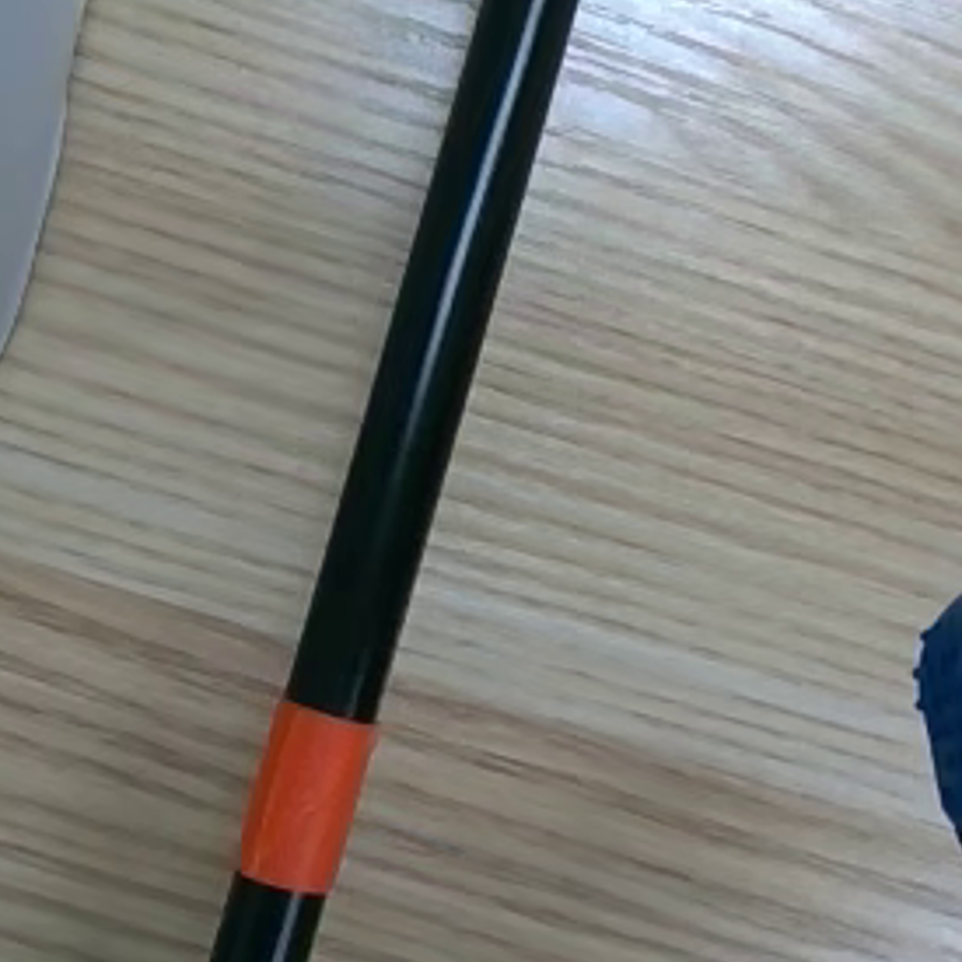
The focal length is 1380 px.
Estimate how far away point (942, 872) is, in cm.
19.7
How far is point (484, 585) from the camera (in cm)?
18.8
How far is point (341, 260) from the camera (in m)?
0.18
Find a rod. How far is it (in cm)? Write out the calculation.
Position in the image: (446, 295)
Endpoints: (320, 578), (407, 603)
Size in pixels = √((407 - 320)² + (603 - 578)²) = 91 px
Physical size ≈ 1.1 cm
Distance = focal length · physical size / size in pixels = 1380 · 1.1 / 91 = 16.7 cm
